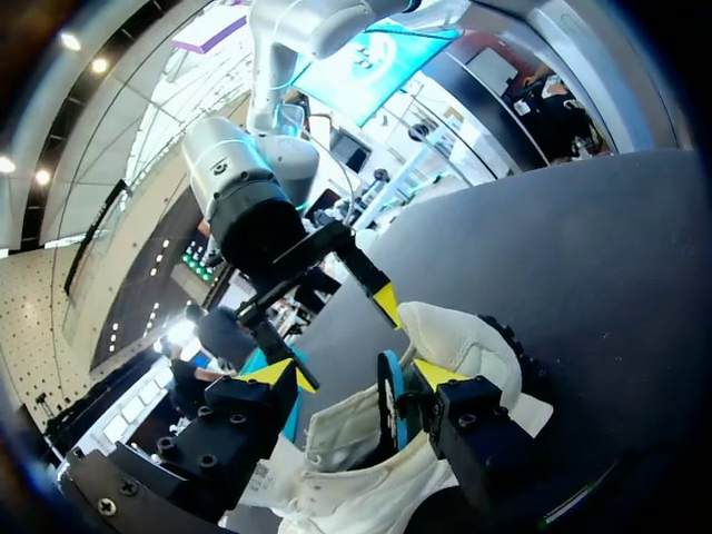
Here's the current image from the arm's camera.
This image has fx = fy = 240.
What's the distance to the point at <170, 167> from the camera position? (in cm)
395.6 centimeters
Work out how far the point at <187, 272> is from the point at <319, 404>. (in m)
6.909 meters
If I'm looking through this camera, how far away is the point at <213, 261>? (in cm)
21.6 centimeters
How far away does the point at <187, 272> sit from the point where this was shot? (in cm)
548.8 centimeters
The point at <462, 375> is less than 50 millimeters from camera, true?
nope
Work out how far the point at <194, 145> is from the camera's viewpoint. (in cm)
22.3 centimeters
